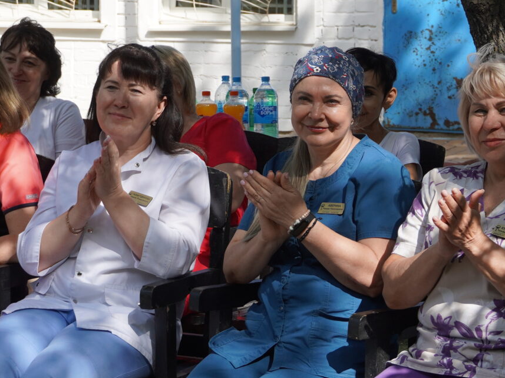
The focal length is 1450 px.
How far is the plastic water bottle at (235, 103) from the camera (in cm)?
1056.2
